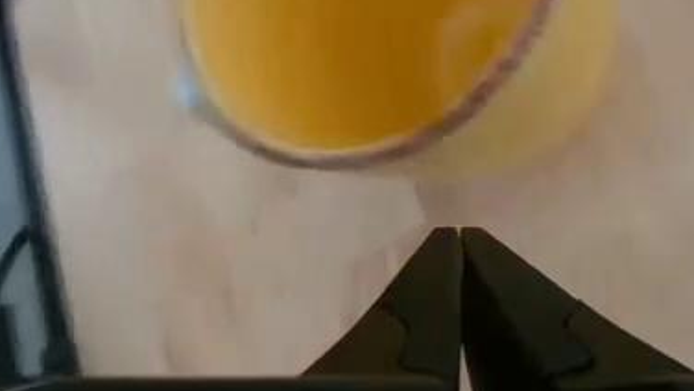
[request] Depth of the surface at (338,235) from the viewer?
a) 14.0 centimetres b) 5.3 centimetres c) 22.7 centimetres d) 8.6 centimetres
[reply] c
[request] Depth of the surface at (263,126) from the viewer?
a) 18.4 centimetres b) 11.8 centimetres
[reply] b
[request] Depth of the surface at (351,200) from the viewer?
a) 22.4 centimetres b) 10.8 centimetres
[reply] a
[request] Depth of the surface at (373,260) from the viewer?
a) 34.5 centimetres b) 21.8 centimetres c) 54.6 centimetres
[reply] b
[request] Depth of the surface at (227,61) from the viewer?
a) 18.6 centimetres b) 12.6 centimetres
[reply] b
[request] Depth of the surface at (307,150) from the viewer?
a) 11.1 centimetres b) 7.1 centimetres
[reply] a
